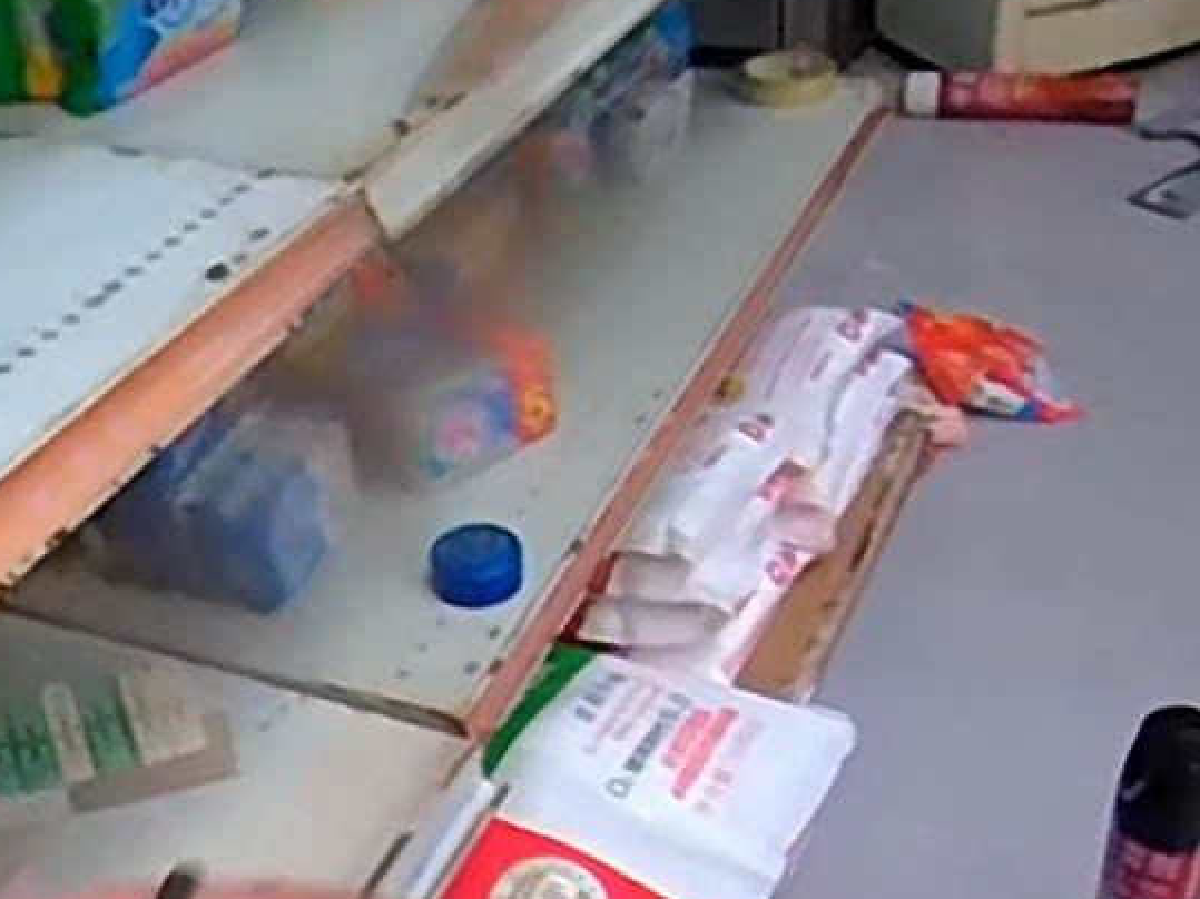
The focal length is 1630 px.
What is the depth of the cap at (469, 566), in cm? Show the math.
Edge pixels: (427, 565), (524, 565)
Actual size ≈ 5.6 cm
Size in pixels = 524 − 427 = 97 px
Depth = focal length × actual size ÷ size in pixels = 1630 × 5.6 ÷ 97 = 94.1 cm
